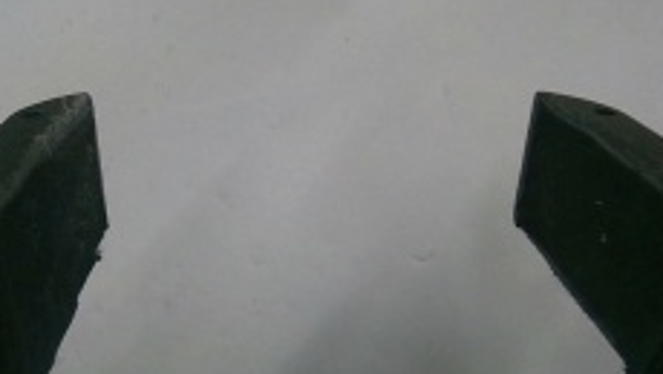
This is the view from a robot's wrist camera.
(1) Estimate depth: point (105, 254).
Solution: about 15.4 centimetres
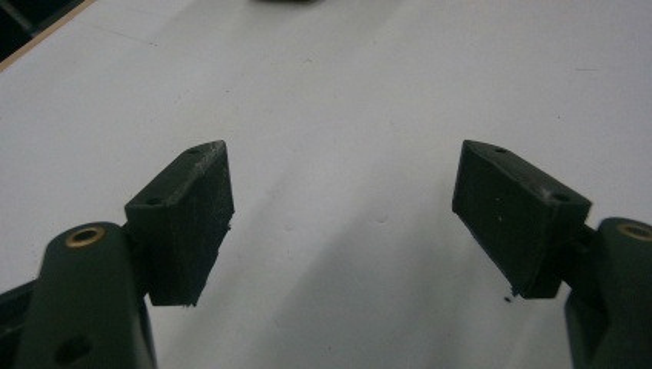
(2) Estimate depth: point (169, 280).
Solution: about 7.7 centimetres
